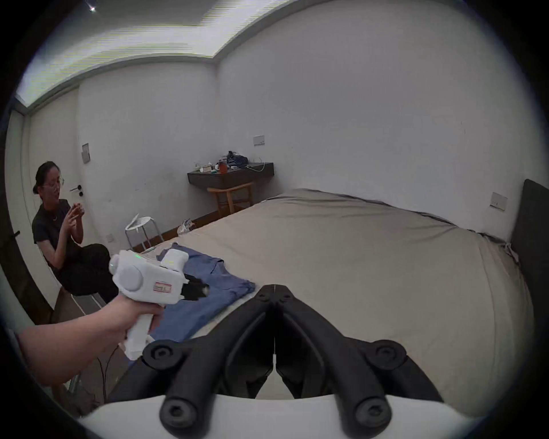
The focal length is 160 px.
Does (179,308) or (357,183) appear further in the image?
(357,183)

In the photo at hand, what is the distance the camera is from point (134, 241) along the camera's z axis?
1478 millimetres

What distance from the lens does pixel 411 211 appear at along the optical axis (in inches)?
34.16

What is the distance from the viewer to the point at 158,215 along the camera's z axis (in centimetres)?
167.4

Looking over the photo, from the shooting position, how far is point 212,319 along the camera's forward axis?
0.368 metres

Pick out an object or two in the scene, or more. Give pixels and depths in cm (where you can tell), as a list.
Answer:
- person (64, 237)
- white stool (141, 223): 121.7 cm

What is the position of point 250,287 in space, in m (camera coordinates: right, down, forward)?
(-0.073, 0.208, 0.472)

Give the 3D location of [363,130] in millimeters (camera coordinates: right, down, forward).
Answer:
(621, -623, 915)

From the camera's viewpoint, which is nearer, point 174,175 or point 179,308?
point 179,308

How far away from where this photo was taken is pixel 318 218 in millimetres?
883

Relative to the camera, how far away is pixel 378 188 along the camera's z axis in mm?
1003

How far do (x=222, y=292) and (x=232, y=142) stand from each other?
6.430ft

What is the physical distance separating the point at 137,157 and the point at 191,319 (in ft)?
6.323

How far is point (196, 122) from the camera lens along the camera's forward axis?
169.3cm

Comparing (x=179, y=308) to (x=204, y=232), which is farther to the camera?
(x=204, y=232)

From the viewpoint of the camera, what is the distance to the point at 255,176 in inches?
57.39

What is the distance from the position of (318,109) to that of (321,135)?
219 mm

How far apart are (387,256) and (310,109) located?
3.939 ft
